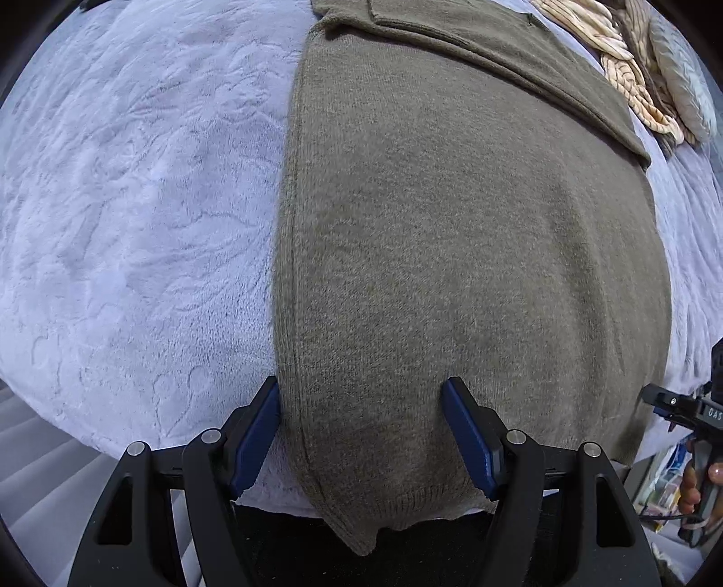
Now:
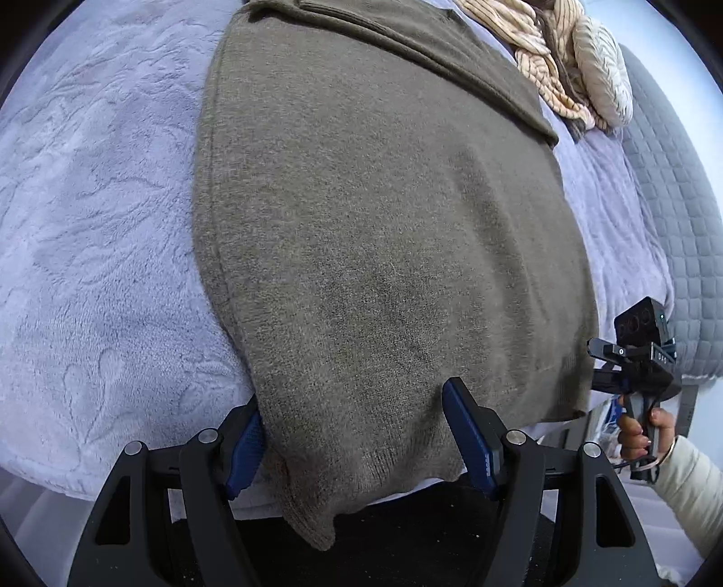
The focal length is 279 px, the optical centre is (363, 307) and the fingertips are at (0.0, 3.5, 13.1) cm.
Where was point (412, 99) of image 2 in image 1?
[504, 124]
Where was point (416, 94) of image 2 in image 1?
[508, 118]
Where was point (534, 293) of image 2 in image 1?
[614, 341]
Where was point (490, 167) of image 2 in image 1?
[583, 201]
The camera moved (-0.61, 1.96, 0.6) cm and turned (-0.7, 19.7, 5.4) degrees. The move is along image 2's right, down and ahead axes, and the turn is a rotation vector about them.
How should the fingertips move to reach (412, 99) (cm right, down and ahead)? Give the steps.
Match in image 1: (504, 124)
Lens distortion: too large to triangulate
Depth by eye ≈ 16.1 cm
Right of the camera ≈ 3.6 cm
Down from the camera ≈ -15.3 cm
From the fingertips = (right, down, depth) - fingertips = (3.6, -15.3, 16.1) - (0.0, 3.5, 13.1) = (3.6, -18.8, 3.0) cm
If I closed now, would that point be between the fingertips? no
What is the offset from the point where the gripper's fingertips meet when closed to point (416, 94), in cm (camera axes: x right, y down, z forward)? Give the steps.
Match in image 1: (508, 118)
Lens distortion: too large to triangulate
Depth by eye ≈ 16.4 cm
Right of the camera ≈ 4.0 cm
Down from the camera ≈ -16.2 cm
From the fingertips = (right, down, depth) - fingertips = (4.0, -16.2, 16.4) - (0.0, 3.5, 13.1) = (4.0, -19.7, 3.3) cm
If I closed now, would that point be between the fingertips? no
